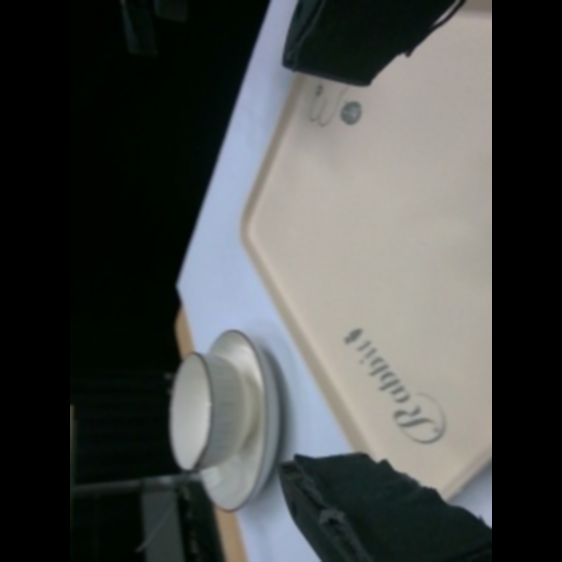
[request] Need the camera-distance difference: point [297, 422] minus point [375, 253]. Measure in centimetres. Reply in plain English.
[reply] It's 5.0 centimeters farther away.
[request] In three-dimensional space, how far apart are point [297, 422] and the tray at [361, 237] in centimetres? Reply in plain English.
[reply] Just about 16.9 centimeters.
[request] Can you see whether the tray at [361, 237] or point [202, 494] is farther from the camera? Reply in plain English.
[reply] The farther one is point [202, 494].
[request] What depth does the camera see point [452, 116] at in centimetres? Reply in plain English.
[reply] Around 24.4 centimeters.
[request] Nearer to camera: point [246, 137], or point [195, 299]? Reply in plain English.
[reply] Point [246, 137] is nearer the lens.
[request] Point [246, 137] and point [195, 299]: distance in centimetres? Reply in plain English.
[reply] approx 26.6 centimeters
